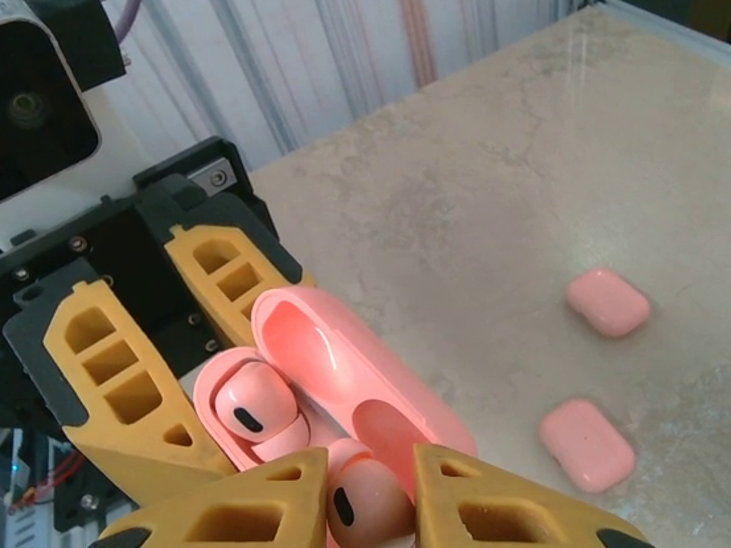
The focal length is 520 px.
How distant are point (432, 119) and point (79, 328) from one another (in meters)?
0.579

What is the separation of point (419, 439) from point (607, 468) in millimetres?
290

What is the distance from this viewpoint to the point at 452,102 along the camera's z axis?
66.0cm

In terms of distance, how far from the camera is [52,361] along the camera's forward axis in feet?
0.404

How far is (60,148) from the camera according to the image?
12.9cm

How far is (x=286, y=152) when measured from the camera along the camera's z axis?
0.757 m

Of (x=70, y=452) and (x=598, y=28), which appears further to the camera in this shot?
(x=598, y=28)

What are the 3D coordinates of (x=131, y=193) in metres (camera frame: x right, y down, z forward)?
(-0.075, -0.026, 0.167)

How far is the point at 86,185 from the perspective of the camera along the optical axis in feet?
0.514

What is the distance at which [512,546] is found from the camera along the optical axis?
6.0 cm

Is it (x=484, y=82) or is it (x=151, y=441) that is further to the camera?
(x=484, y=82)

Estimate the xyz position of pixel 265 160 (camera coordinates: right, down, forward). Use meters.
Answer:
(-0.144, -0.163, 0.751)

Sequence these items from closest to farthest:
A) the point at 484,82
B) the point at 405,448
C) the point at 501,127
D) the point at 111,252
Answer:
the point at 405,448 → the point at 111,252 → the point at 501,127 → the point at 484,82

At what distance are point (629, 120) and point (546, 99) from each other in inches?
3.96

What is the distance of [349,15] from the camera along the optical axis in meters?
0.669

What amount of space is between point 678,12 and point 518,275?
0.519 meters

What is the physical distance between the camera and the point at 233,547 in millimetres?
60
